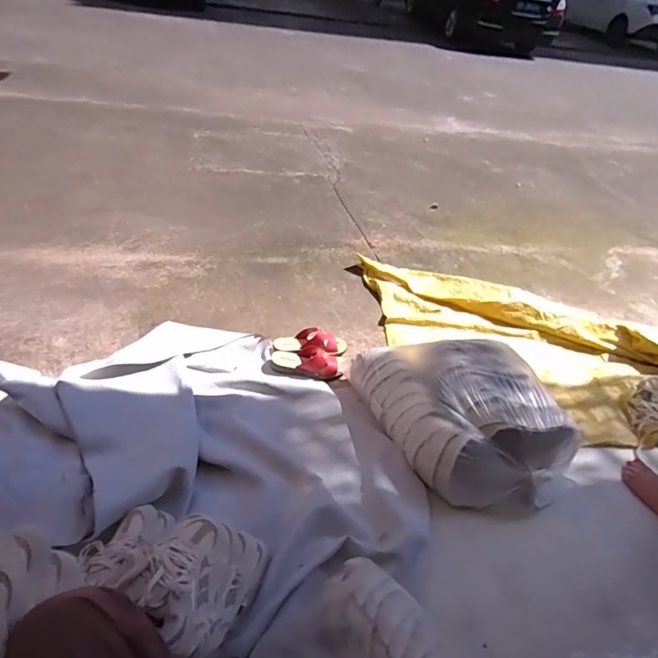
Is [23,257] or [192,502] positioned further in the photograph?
[23,257]

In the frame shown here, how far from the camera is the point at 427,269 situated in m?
1.985

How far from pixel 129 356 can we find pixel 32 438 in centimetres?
33.7

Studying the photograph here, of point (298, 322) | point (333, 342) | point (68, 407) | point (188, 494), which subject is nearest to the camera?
point (188, 494)

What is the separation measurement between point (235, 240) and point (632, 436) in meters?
1.677

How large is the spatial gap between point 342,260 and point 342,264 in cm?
2.4

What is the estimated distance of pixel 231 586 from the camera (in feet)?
2.504

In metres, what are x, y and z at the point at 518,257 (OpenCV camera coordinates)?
(0.935, -0.353, 2.284)

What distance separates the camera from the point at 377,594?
71.1cm

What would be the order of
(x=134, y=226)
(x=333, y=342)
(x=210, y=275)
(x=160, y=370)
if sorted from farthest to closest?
(x=134, y=226) → (x=210, y=275) → (x=333, y=342) → (x=160, y=370)

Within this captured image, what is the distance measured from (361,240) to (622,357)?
114.4cm

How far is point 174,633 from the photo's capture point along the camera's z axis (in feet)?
1.920

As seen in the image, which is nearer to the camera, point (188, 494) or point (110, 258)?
point (188, 494)

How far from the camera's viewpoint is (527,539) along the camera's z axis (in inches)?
38.84

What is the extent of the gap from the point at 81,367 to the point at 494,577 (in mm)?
1125

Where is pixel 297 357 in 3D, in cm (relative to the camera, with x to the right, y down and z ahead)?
(-9.5, 8.8, 135.4)

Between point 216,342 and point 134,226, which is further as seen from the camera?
point 134,226

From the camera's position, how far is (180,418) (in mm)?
1110

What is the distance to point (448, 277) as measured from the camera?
188.4 centimetres

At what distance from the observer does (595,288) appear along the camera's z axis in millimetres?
2067

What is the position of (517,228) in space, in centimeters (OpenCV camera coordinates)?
(108.9, -57.8, 267.6)

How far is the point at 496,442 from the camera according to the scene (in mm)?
1018

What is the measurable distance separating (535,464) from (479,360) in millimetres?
267
